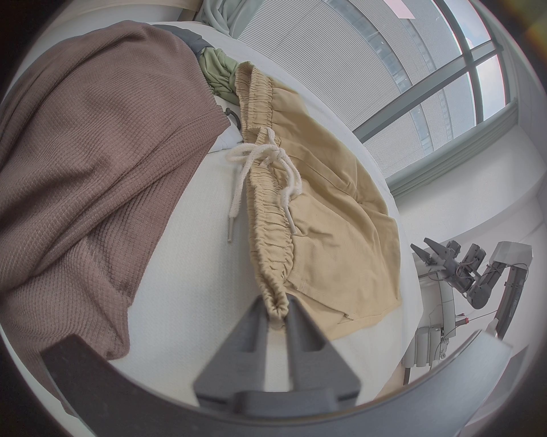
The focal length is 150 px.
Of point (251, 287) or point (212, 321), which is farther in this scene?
point (251, 287)

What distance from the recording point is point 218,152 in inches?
5.23

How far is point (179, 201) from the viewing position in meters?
0.097

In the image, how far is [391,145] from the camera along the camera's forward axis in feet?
3.841

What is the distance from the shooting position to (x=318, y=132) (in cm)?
15.0

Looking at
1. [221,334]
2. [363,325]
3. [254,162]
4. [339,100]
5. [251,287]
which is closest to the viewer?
[221,334]

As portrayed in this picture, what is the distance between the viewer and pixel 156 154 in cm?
7.3

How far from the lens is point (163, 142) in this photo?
78 millimetres

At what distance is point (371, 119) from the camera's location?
105.8 cm

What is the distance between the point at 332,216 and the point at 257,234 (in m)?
0.099

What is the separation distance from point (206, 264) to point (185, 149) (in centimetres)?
8.3

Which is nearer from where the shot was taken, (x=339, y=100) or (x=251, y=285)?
(x=251, y=285)

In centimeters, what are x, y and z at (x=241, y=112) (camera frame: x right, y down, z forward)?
(-3.8, -12.4, 14.7)

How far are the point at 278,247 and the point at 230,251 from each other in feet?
0.132

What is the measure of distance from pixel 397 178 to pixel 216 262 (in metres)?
2.025

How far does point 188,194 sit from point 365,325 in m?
0.261

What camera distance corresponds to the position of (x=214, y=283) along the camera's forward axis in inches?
3.57

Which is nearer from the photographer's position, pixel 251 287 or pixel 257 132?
pixel 251 287

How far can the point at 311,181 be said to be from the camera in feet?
0.571

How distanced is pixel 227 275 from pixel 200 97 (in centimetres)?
16.3

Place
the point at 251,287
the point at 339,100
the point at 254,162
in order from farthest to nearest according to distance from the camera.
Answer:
the point at 339,100, the point at 254,162, the point at 251,287

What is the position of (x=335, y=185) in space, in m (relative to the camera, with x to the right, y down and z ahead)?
(0.080, -0.044, 0.182)

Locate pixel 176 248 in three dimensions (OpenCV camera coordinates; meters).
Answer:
(-0.064, 0.020, 0.085)
